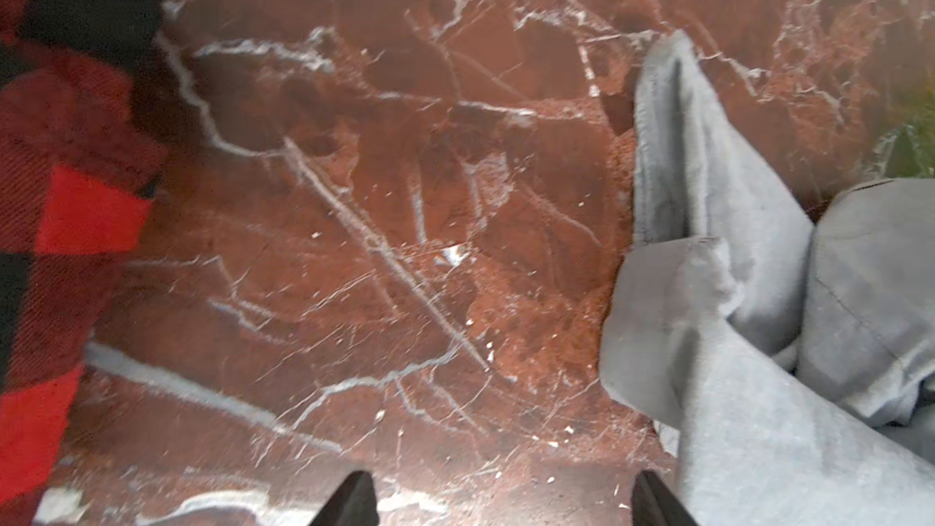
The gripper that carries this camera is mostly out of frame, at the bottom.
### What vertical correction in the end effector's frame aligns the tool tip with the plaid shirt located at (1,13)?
The gripper should go 3.2 in up.

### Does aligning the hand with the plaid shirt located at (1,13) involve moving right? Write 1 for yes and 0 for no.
0

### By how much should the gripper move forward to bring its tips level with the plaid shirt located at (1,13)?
3.7 in along the approach axis.

